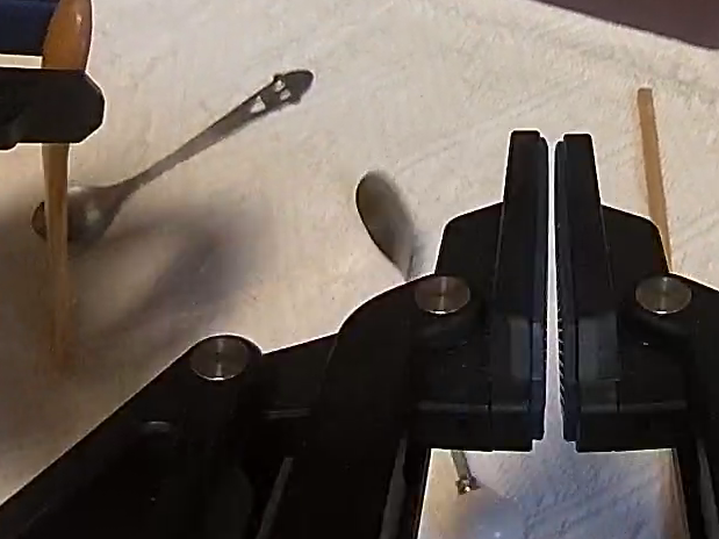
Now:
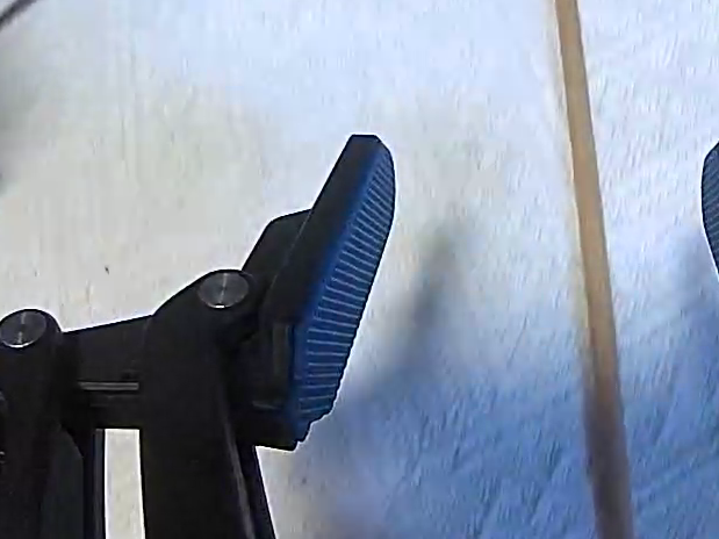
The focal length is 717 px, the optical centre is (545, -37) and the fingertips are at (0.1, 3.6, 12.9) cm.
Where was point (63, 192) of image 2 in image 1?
[231, 319]
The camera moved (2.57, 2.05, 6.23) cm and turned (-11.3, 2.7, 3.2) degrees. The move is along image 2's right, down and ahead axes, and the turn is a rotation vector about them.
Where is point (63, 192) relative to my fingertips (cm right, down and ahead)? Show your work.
Same point in image 1: (231, 319)
Lens distortion: too large to triangulate
Depth ≈ 16.8 cm
Right of the camera ≈ -14.2 cm
Down from the camera ≈ 6.7 cm
Offset = (right, down, depth) − fingertips = (-14.2, 6.7, 16.8) − (0.1, 3.6, 12.9) = (-14.3, 3.1, 3.9) cm
Would the fingertips close on that exact spot? no
